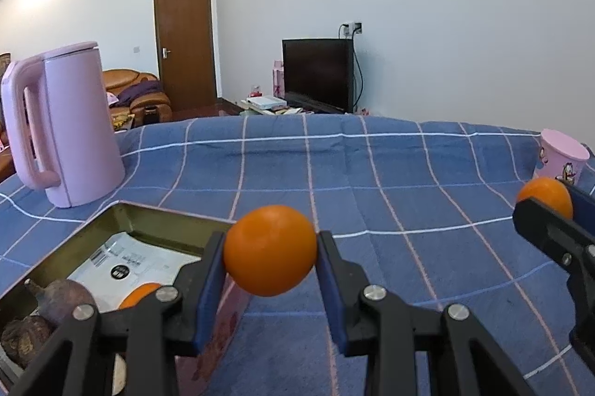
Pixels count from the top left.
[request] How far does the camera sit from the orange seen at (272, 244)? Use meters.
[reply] Around 0.099 m.
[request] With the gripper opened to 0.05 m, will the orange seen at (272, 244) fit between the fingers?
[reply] Yes.
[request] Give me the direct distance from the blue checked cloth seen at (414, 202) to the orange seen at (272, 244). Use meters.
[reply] Around 0.270 m.
